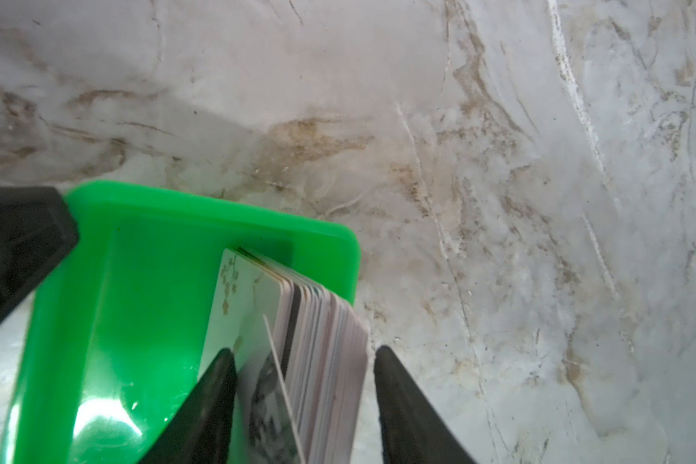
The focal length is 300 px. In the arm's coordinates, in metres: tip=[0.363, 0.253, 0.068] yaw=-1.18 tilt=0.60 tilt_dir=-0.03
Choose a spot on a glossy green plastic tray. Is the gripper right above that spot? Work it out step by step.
Glossy green plastic tray: at (129, 375)
Spot straight below the gripper: (309, 365)
Error right in the image ≈ -0.061 m
Error up in the image ≈ -0.015 m
Image right, in the arm's axes = (cos(yaw), sin(yaw)) = (cos(-1.18), sin(-1.18)) = (0.381, -0.925)
Image up, in the arm's axes = (-sin(yaw), cos(yaw)) = (0.925, 0.381)
Move = error right · image right + error up · image up = -0.061 · (0.381, -0.925) + (-0.015) · (0.925, 0.381) = (-0.037, 0.051) m
New position = tip + move = (0.363, 0.253) + (-0.037, 0.051) = (0.326, 0.304) m
Length of the move = √((-0.037)² + 0.051²) = 0.063 m
Lined up (within 0.02 m)? 0.063 ≥ 0.02, so no
